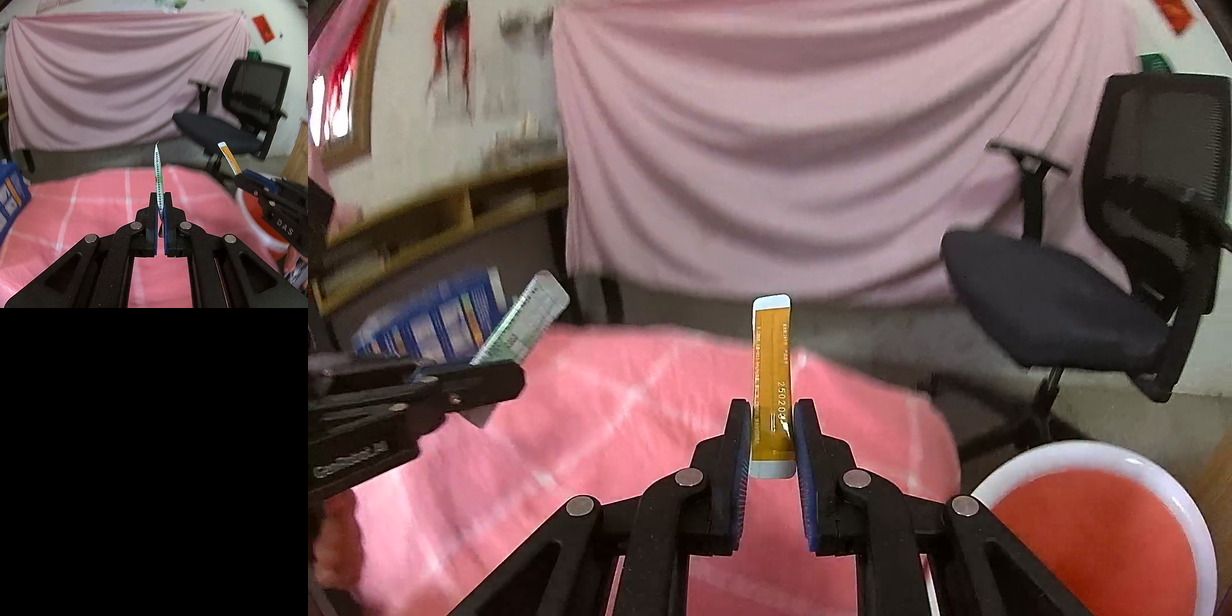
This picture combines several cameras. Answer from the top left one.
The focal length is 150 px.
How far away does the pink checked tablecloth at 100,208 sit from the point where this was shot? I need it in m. roughly 0.217 metres
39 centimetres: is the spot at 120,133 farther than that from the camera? yep
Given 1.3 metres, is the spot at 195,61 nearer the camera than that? yep
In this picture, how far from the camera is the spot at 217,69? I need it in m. roughly 0.867 metres
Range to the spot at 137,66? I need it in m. roughly 0.784 metres
